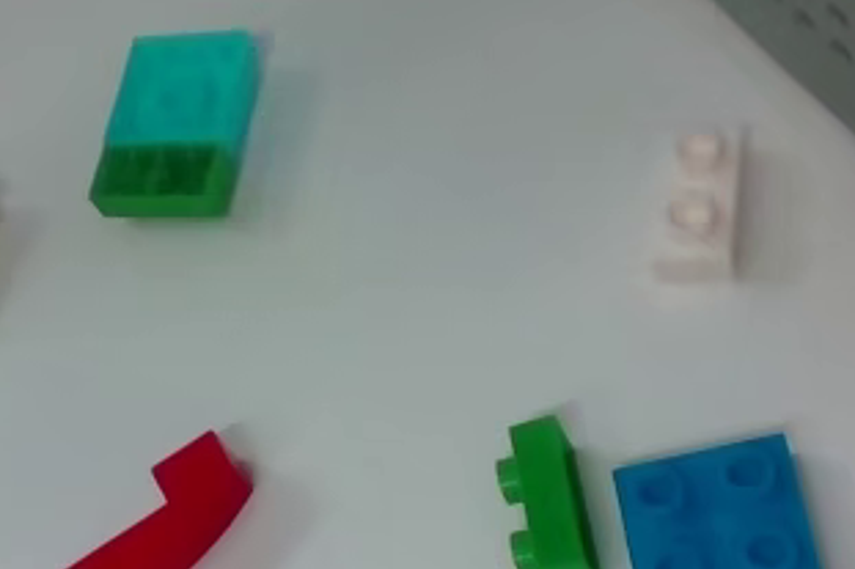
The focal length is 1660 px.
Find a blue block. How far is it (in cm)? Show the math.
Pixel: (721, 545)
Edges: (630, 556), (808, 519)
Apparent size = √((808 - 630)² + (556 - 519)²) = 182 px
True size ≈ 3.1 cm
Distance from the camera = focal length × true size / apparent size = 1660 × 3.1 / 182 = 28.3 cm
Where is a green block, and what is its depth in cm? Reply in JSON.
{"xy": [537, 476], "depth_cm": 31.8}
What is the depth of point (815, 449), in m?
0.31
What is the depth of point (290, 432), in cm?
36.1
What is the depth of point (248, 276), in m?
0.39
